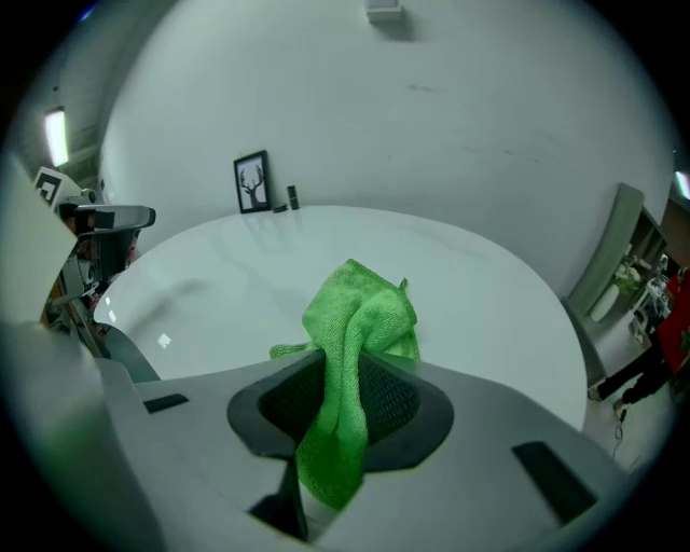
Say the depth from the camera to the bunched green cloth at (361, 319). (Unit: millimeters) About 114 mm
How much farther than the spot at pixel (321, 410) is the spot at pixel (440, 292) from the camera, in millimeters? About 80 mm
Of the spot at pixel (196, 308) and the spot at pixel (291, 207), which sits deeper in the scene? The spot at pixel (291, 207)
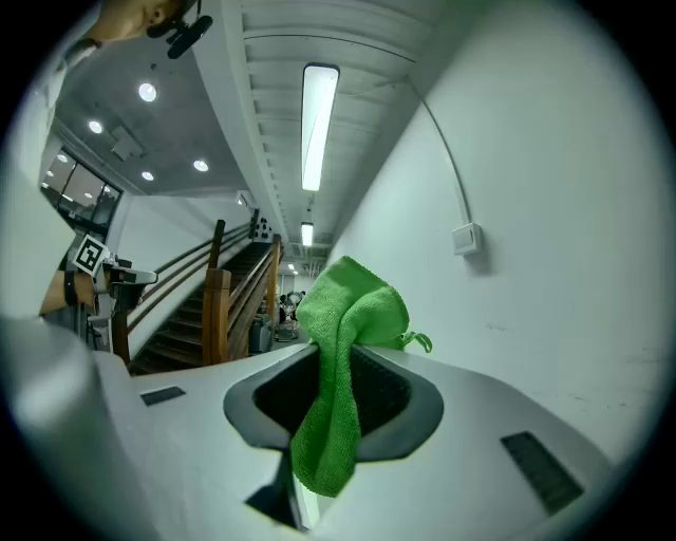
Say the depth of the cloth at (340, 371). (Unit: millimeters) About 96 mm
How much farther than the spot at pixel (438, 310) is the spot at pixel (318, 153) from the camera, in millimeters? About 529 mm
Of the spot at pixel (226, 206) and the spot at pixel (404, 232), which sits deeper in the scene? The spot at pixel (226, 206)
